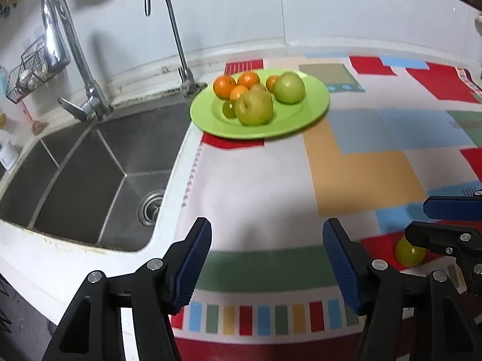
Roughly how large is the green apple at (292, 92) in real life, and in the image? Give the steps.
Physical span: about 4.7 cm
Opposite edges: (279, 78), (300, 101)
Apparent span = sqrt((300 - 279)^2 + (101 - 78)^2) = 31 px
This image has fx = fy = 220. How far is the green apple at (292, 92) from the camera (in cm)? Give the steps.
Distance = focal length * physical span / apparent span = 220 * 4.7 / 31 = 33.4 cm
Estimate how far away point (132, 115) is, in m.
0.443
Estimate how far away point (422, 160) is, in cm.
23.2
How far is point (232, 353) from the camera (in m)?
0.118
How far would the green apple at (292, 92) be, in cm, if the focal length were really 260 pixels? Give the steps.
Distance = focal length * physical span / apparent span = 260 * 4.7 / 31 = 39.4 cm
